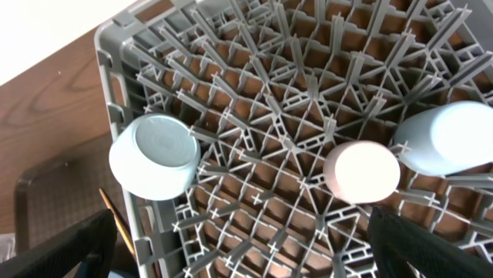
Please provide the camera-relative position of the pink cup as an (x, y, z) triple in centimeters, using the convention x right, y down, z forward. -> (11.2, 3.1, 23.6)
